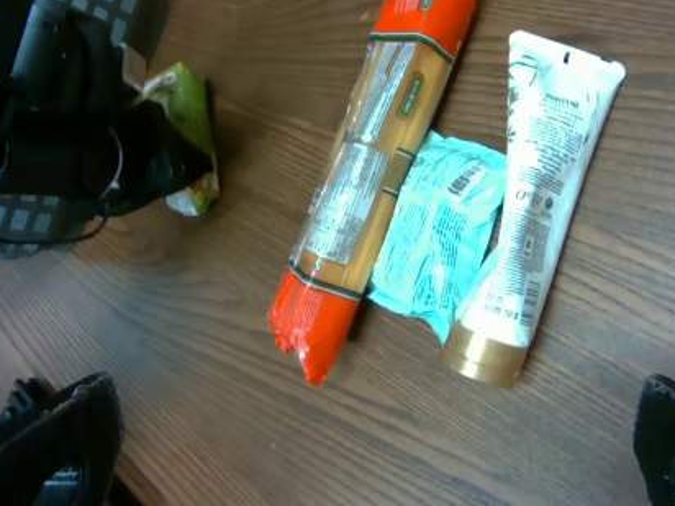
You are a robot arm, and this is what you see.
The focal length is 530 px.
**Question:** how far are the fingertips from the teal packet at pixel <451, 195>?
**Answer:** 10.3 in

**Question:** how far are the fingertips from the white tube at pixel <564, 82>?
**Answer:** 10.7 in

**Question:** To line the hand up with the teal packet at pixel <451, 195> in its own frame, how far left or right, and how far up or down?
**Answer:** 1.9 in to the right, 2.6 in down

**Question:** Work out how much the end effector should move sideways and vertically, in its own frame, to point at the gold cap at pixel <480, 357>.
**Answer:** 2.3 in to the right, 5.2 in down

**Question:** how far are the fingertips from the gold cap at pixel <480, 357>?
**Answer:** 8.8 in

